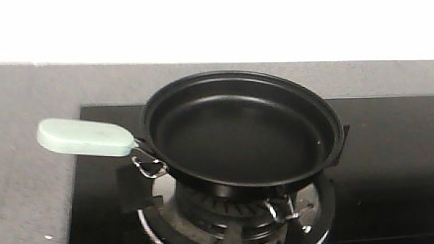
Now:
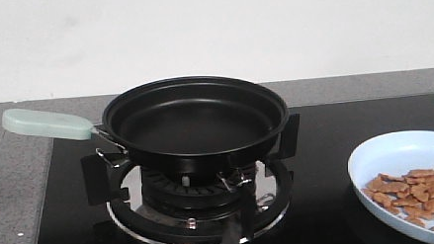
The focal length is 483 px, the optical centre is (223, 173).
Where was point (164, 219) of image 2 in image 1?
[199, 235]
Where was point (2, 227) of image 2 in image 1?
[29, 227]
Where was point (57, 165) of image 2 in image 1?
hidden
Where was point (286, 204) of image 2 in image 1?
[328, 225]
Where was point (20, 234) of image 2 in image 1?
[48, 237]
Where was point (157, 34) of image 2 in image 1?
[193, 0]
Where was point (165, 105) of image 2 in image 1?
[207, 100]
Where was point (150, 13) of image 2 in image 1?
out of view
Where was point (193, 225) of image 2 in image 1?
out of view
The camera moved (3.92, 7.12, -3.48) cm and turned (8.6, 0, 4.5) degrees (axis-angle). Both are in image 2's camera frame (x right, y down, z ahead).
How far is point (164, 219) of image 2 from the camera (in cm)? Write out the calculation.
Same point in image 1: (199, 235)
Lens distortion: small
With the camera's turn undone = (199, 235) rotated by (-8.6, 0, -4.5) degrees = (206, 312)
Disparity in y = 312 - 219 = 93 px
Pixels from centre = 312 - 173 = 139 px
Depth = (focal length * move down - pixels from centre * move ahead) / disparity = (483 * 7.12 - 139 * (-3.48)) / 93 = (3438.96 - (-483.72)) / 93 = 3922.68 / 93 = 42.2 cm
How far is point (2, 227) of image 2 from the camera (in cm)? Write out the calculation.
Same point in image 1: (29, 227)
Lens distortion: small
With the camera's turn undone = (29, 227) rotated by (-8.6, 0, -4.5) degrees = (31, 318)
Disparity in y = 318 - 227 = 91 px
Pixels from centre = 318 - 173 = 145 px
Depth = (focal length * move down - pixels from centre * move ahead) / disparity = (483 * 7.12 - 145 * (-3.48)) / 91 = (3438.96 - (-504.6)) / 91 = 3943.56 / 91 = 43.3 cm
